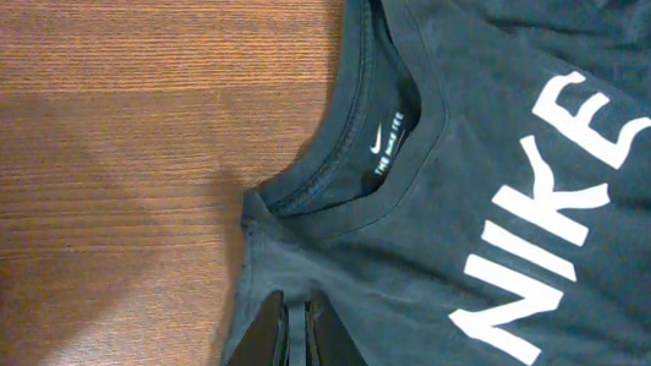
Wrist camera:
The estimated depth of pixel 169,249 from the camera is 260 millimeters.
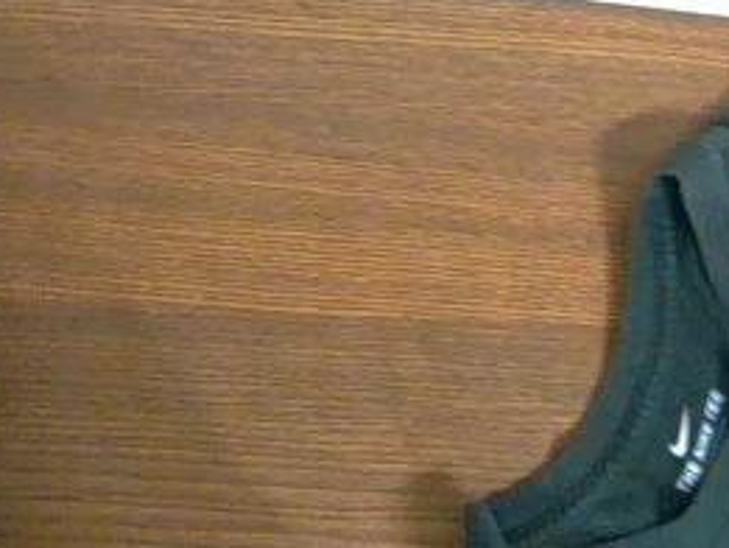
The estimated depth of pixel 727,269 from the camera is 373 millimeters.
